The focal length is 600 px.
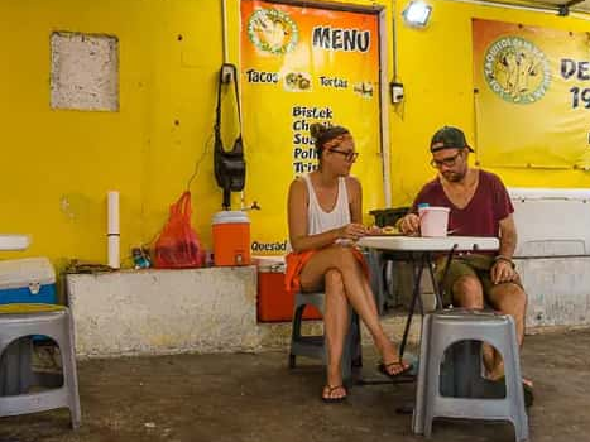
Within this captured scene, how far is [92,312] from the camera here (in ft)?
12.3

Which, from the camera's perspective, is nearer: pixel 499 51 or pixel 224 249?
pixel 224 249

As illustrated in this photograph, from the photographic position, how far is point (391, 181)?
5.11 m

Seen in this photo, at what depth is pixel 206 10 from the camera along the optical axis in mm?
4527

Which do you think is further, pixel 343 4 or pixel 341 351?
pixel 343 4

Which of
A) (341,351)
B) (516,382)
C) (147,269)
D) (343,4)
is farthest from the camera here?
(343,4)

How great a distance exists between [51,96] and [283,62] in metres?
1.79

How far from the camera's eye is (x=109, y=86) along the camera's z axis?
4.22 metres

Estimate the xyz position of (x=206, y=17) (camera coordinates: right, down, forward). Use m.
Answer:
(-0.68, -1.57, 4.53)

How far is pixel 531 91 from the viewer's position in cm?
562

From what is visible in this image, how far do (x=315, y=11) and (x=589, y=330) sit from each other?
11.3 feet

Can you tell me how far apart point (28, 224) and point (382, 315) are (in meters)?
2.52

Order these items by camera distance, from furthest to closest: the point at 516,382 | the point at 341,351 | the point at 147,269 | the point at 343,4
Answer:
1. the point at 343,4
2. the point at 147,269
3. the point at 341,351
4. the point at 516,382

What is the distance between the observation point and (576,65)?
5.83 meters

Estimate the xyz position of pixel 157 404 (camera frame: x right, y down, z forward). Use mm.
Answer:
(-631, 841, 2730)

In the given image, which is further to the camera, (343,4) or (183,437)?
(343,4)

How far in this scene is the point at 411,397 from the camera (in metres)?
2.88

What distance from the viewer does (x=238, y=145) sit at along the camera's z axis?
4.44 m

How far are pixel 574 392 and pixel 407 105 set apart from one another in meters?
2.87

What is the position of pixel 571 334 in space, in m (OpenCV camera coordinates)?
(2.18, 0.89, 4.80)

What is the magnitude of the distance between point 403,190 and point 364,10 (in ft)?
5.08

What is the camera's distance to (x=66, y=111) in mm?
4094

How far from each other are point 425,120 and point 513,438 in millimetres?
3426
